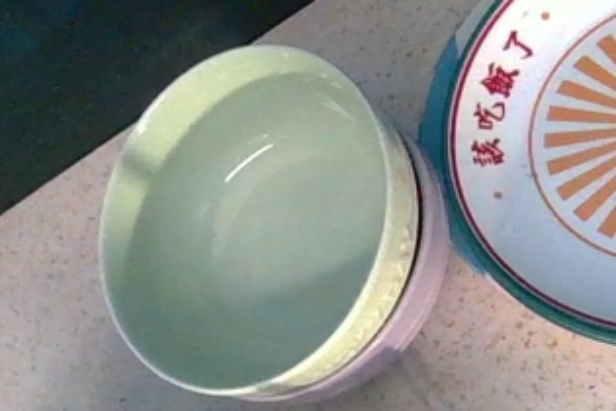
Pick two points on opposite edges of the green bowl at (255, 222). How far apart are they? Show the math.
True size ≈ 16.7 cm
Opposite edges: (142, 116), (386, 361)
Size in the image = √((386 - 142)² + (361 - 116)²) = 346 px
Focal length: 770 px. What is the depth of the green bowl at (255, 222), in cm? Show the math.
Distance = focal length · true size / size in the image = 770 · 16.7 / 346 = 37.2 cm
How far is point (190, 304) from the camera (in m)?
0.391
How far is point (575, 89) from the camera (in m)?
0.350
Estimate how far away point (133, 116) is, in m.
0.526
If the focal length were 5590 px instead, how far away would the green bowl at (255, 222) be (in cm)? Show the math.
Distance = focal length · true size / size in the image = 5590 · 16.7 / 346 = 269.8 cm
